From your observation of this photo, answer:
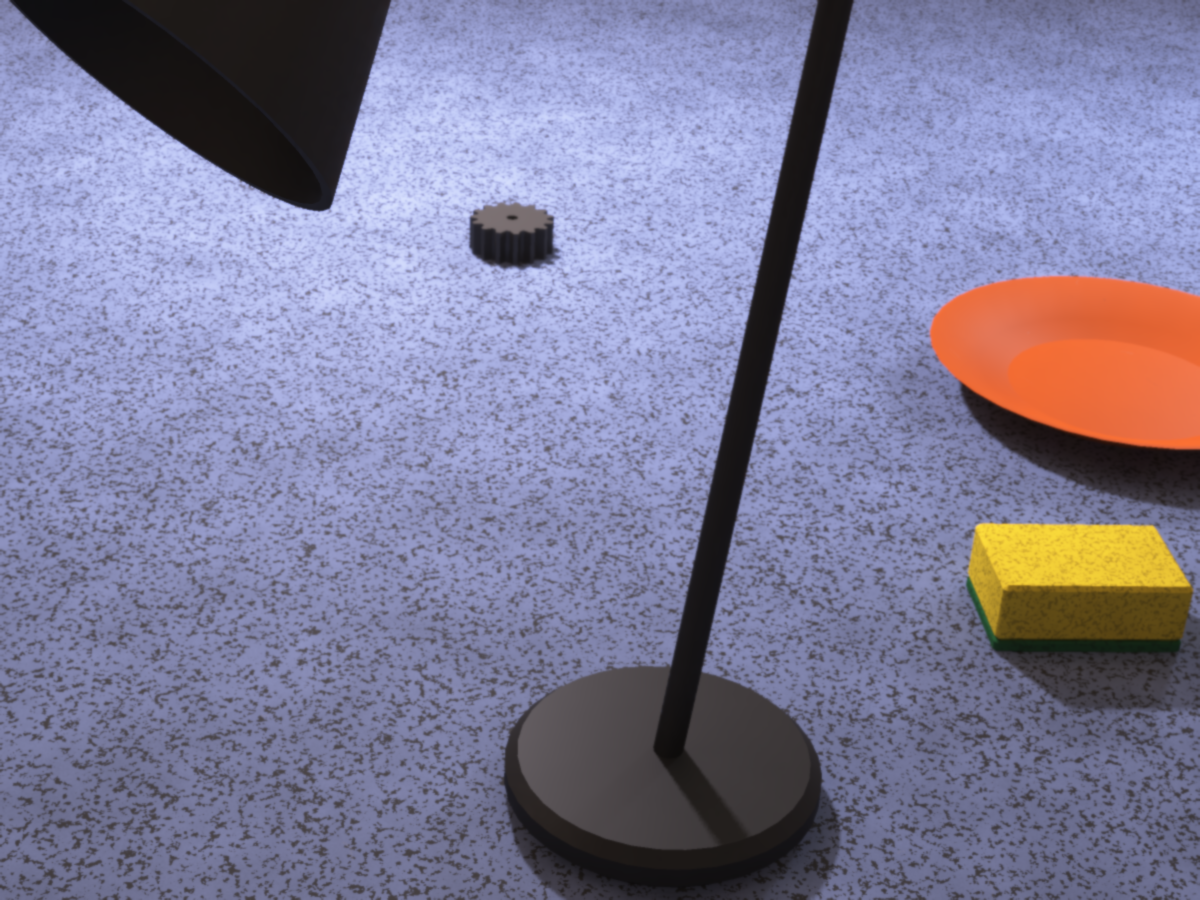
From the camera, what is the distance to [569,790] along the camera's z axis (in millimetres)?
710

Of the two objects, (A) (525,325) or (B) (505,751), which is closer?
(B) (505,751)

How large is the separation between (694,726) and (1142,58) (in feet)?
3.628

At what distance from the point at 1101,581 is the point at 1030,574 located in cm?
3.1

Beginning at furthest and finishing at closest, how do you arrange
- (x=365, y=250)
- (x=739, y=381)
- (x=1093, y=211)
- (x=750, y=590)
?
1. (x=1093, y=211)
2. (x=365, y=250)
3. (x=750, y=590)
4. (x=739, y=381)

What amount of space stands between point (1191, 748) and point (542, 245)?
0.559 meters

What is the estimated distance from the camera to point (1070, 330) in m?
1.127

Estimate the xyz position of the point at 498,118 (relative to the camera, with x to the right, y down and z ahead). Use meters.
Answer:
(-0.077, -0.252, 1.431)

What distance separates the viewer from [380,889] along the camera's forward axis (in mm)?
684

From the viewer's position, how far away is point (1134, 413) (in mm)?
1040

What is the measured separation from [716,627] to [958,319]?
0.339 meters

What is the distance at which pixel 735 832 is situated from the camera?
69.4 centimetres

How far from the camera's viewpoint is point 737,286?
117.6 centimetres

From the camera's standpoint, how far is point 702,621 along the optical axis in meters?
0.709

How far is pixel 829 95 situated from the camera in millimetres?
641

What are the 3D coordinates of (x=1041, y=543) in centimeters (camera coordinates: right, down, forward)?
(20.0, 4.2, 85.3)

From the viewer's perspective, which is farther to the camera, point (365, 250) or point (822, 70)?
point (365, 250)

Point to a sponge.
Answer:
(1077,588)
